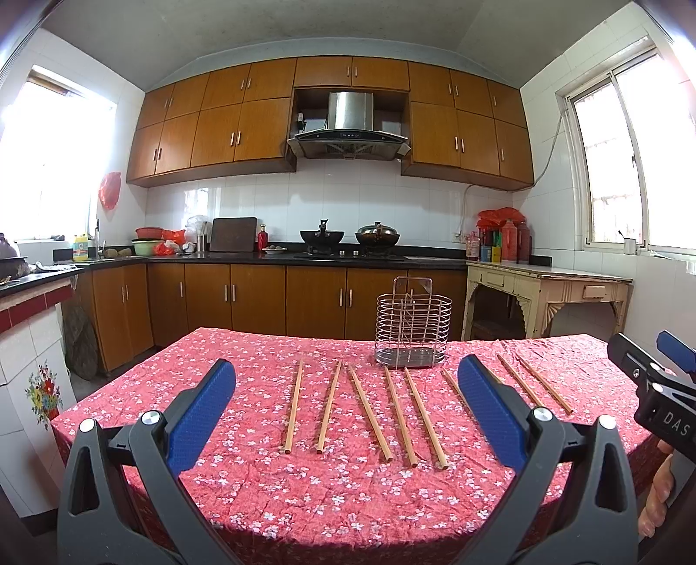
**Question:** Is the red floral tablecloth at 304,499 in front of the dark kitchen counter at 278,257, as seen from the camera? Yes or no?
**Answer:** yes

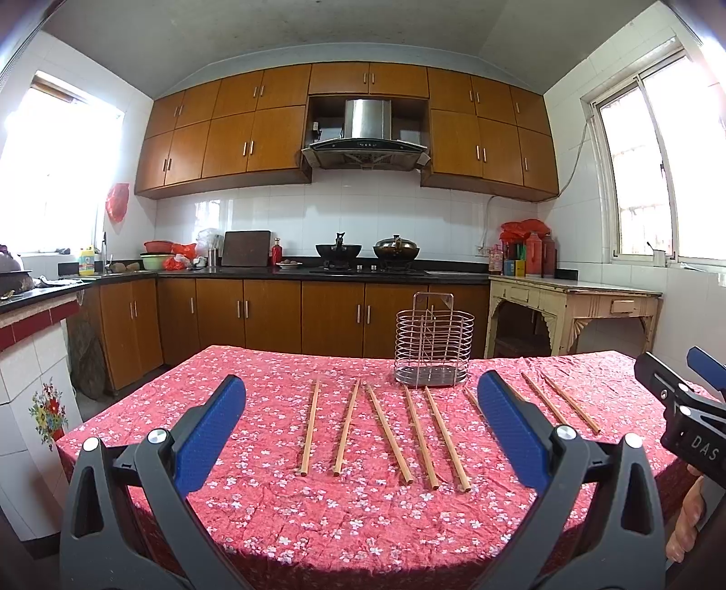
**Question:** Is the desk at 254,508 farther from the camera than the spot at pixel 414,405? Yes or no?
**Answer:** no

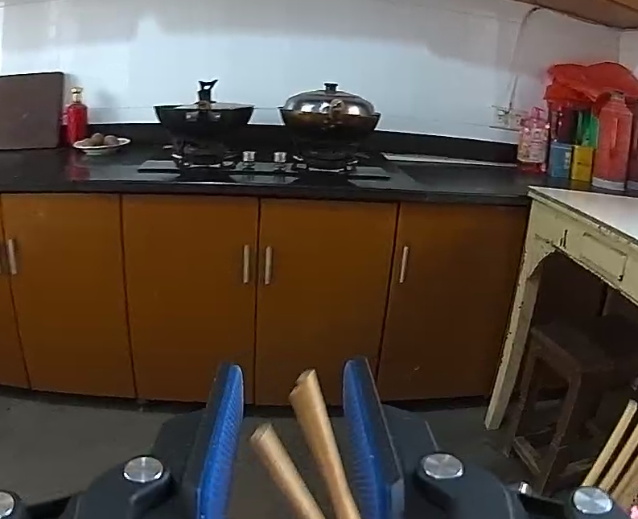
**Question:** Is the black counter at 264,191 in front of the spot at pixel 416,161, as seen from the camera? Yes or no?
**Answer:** yes

